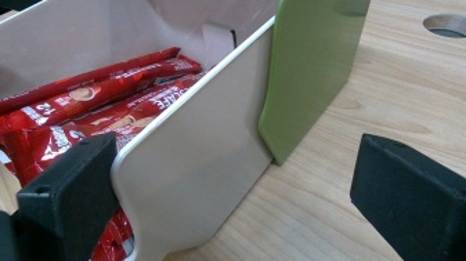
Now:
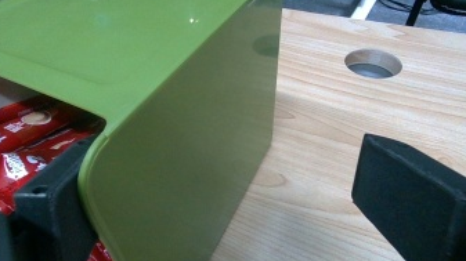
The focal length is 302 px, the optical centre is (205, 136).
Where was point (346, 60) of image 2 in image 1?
[424, 22]
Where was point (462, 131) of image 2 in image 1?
out of view
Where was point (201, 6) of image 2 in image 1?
out of view
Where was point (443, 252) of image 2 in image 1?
on the gripper
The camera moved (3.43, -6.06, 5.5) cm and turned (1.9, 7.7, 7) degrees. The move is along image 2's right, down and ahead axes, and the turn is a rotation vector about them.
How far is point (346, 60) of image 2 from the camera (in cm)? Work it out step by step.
Match in image 1: (424, 22)
Lens distortion: small
Corrected for the turn = (424, 22) rotated by (-1.9, -7.7, -7) degrees = (352, 21)
Parallax in y = 21 - 60 = -39 px
Pixels from centre = 21 - 136 = -115 px
Depth = (focal length * move down - pixels from centre * move ahead) / parallax = (302 * (-6.06) - (-115) * 5.5) / (-39) = (-1830.12 - (-632.5)) / (-39) = -1197.62 / (-39) = 30.7 cm
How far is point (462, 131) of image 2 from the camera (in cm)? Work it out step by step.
Match in image 1: out of view, so can't triangulate
Depth: about 22.0 cm
